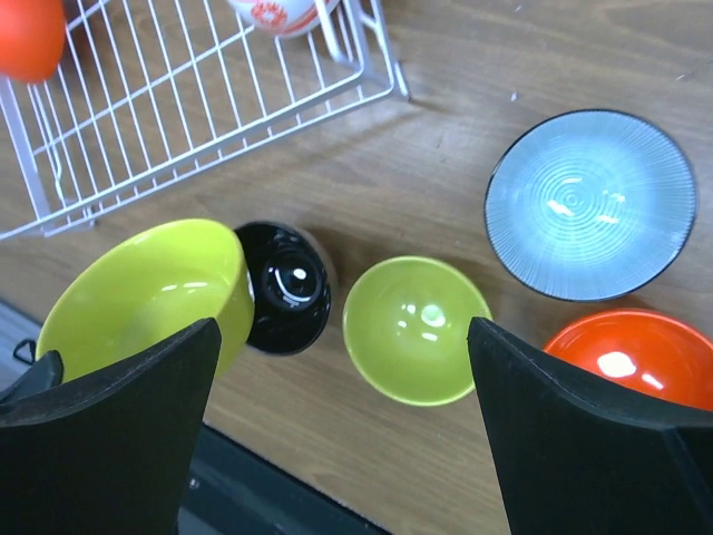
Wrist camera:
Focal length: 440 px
(1) Hey, are your fingertips off to the left of the orange table bowl near [647, 351]?
A: Yes
B: No
Solution: A
(2) The lime-green bowl near [412, 307] stays put; if you carried the orange table bowl near [647, 351] there, would you move it right or left across the image?
A: right
B: left
Solution: B
